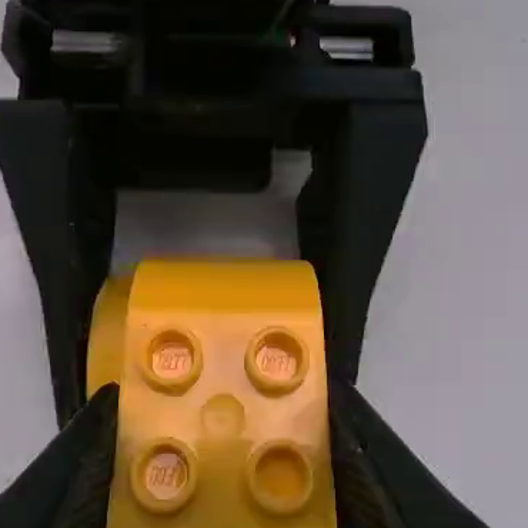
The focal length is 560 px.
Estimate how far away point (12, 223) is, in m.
0.189
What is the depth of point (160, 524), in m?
0.079
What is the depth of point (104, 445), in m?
0.074
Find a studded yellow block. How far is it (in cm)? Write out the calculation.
Location: (211, 346)
Edges: (120, 410), (325, 396)
Size in the image = √((325 - 120)² + (410 - 396)²) = 205 px
Actual size ≈ 3.1 cm
Distance = focal length · actual size / size in the image = 560 · 3.1 / 205 = 8.5 cm
